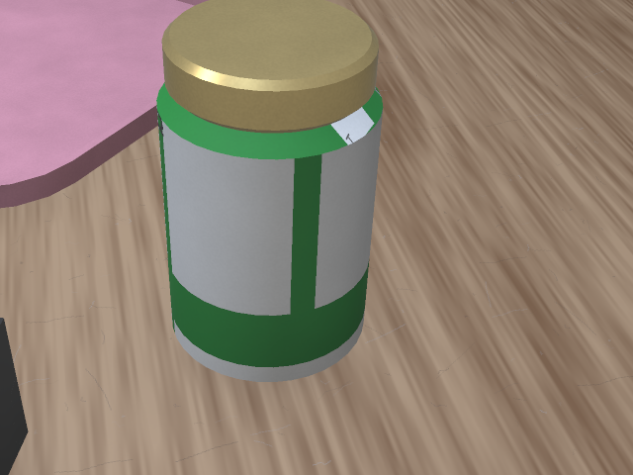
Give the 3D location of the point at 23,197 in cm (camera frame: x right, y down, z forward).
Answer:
(-11.3, -1.5, 36.6)

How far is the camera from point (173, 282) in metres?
0.288

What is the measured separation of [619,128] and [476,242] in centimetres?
11.8

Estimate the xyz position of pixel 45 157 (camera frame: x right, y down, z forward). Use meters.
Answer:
(-0.111, -0.032, 0.389)

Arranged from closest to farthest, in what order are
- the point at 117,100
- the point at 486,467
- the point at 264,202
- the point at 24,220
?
1. the point at 264,202
2. the point at 486,467
3. the point at 24,220
4. the point at 117,100

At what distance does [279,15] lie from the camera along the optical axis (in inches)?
10.35

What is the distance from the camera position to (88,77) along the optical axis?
0.445 metres

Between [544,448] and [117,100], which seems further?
[117,100]

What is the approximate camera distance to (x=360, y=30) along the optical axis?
0.257 m

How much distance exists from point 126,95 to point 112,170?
5.8 cm

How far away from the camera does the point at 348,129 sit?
249mm

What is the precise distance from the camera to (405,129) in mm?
424

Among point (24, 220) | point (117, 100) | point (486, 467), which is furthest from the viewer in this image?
point (117, 100)

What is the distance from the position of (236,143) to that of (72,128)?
7.40 inches

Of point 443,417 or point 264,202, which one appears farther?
point 443,417

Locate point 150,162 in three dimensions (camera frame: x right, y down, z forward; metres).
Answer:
(-0.069, -0.031, 0.394)

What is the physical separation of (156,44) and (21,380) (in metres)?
0.230

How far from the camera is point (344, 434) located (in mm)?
281

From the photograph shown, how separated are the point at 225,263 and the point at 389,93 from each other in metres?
0.210

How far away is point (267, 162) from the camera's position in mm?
241

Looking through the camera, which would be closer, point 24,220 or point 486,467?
point 486,467

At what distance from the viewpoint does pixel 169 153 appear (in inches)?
10.11

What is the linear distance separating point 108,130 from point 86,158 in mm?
30
